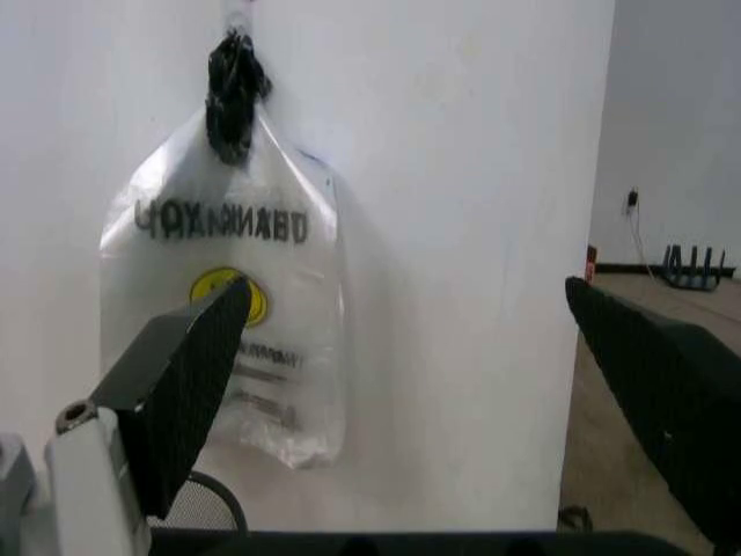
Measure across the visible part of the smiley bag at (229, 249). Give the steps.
Actual span ~ 29.0 cm
Edges: (100, 252), (337, 247)
Span in pixels = sqrt((337 - 100)**2 + (252 - 247)**2) = 237 px
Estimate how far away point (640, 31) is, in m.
2.364
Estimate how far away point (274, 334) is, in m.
0.524
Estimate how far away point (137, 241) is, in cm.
46.8
